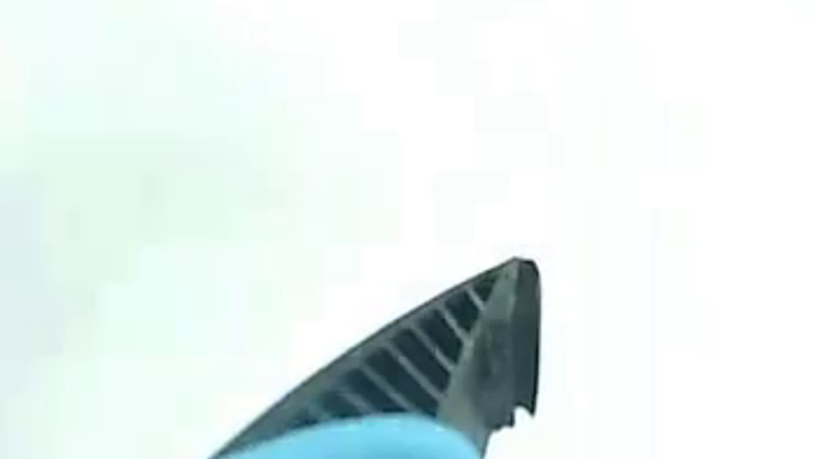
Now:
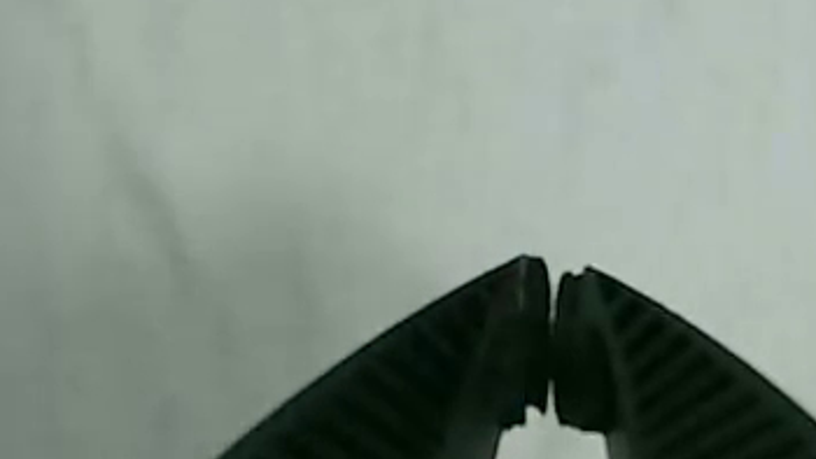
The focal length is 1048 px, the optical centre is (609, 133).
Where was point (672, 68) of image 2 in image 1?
out of view
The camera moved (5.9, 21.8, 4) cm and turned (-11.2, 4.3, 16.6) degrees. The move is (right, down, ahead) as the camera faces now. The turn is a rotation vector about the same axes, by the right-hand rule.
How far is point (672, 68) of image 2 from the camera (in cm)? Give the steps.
In image 1: out of view, so can't triangulate
Estimated depth ~ 20.7 cm
